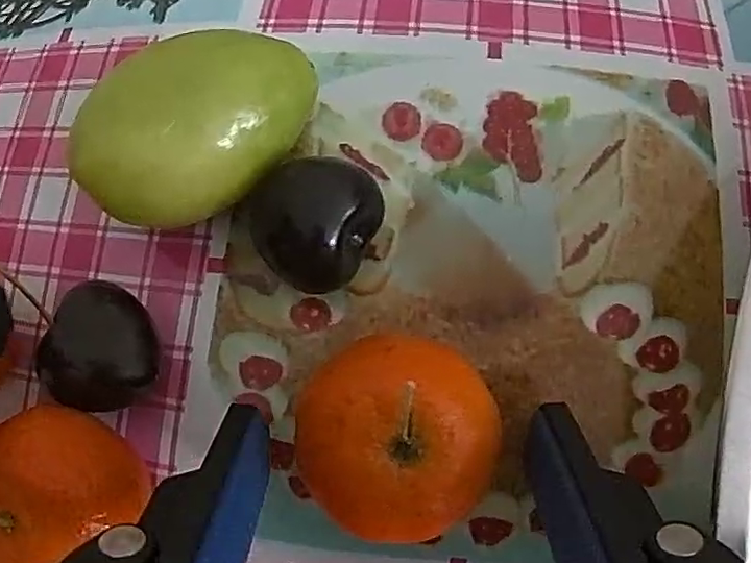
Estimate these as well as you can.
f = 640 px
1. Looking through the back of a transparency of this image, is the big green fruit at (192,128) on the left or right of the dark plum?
Right
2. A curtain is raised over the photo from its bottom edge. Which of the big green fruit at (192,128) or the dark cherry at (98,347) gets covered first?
The dark cherry
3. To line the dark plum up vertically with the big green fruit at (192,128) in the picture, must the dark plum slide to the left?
Yes
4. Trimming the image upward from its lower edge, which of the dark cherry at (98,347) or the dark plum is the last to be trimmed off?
The dark plum
